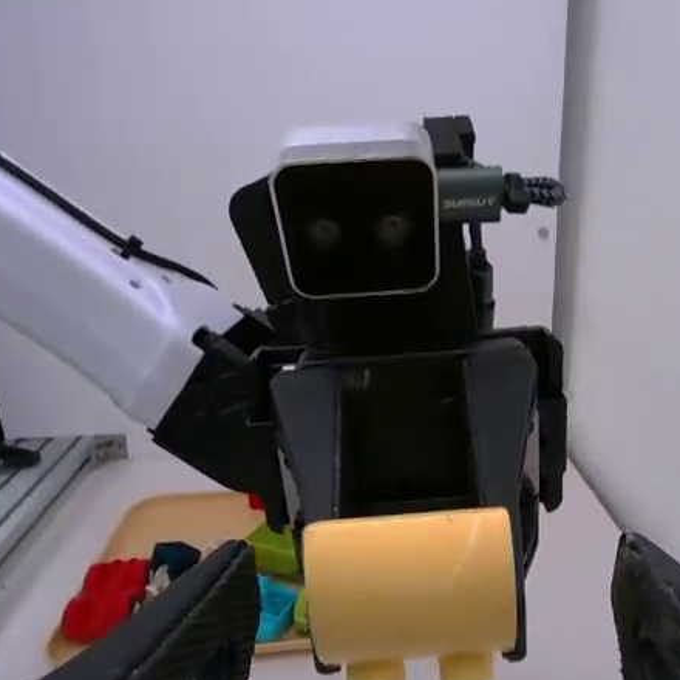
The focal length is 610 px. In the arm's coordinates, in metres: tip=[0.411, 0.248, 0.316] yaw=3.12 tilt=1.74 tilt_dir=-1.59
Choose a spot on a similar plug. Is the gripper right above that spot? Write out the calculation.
Similar plug: at (470, 193)
Spot straight below the gripper: (434, 579)
Offset right in the image ≈ 0.010 m
Offset up in the image ≈ 0.093 m
Image right, in the arm's axes = (cos(yaw), sin(yaw)) = (cos(3.12), sin(3.12)) = (-1.000, 0.022)
Image up, in the arm's axes = (-sin(yaw), cos(yaw)) = (-0.022, -1.000)
Move = offset right × image right + offset up × image up = 0.010 × (-1.000, 0.022) + 0.093 × (-0.022, -1.000) = (-0.012, -0.093) m
Goal = tip + move = (0.411, 0.248) + (-0.012, -0.093) = (0.399, 0.155) m
Length of the move = √((-0.012)² + (-0.093)²) = 0.094 m
Lined up (within 0.02 m)? 0.094 ≥ 0.02, so no
